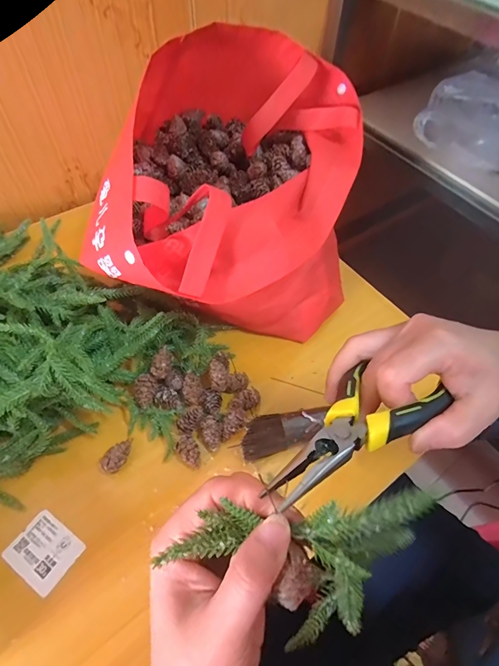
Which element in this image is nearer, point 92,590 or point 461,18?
point 92,590

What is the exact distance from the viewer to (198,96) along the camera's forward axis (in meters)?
0.514

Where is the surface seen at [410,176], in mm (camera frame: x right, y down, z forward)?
(281, -272, 670)

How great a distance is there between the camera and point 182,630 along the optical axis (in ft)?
0.519

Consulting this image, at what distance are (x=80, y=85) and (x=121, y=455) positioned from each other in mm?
483

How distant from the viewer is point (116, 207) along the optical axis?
0.361 m

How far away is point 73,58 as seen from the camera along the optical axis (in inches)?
19.63

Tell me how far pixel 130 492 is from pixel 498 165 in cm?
70.1

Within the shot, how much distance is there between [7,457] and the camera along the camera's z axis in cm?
36.1

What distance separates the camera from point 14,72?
0.474 metres

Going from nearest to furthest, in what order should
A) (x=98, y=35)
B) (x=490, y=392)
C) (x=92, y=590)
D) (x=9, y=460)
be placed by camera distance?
1. (x=490, y=392)
2. (x=92, y=590)
3. (x=9, y=460)
4. (x=98, y=35)

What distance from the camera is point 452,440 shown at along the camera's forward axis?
204 mm

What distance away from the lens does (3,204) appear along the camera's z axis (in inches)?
22.46

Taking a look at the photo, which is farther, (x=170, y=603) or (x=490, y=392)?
(x=490, y=392)

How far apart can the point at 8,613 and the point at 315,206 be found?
0.475 meters

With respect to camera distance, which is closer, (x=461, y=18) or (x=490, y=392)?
(x=490, y=392)

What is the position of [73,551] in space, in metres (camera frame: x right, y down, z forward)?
(-0.161, 0.201, 0.345)

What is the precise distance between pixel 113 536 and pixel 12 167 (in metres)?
0.502

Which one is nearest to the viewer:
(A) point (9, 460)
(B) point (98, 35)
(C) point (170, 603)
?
(C) point (170, 603)

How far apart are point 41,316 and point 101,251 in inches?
3.80

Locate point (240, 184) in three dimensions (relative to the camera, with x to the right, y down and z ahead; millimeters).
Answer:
(-11, -189, 496)

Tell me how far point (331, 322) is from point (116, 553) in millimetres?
359

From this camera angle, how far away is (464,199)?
60.1 centimetres
